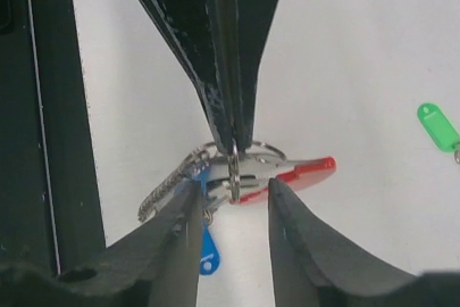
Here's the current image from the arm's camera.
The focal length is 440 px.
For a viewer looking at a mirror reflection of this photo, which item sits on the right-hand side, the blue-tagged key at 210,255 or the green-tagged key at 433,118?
the blue-tagged key

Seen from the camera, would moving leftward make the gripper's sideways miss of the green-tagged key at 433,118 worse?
yes

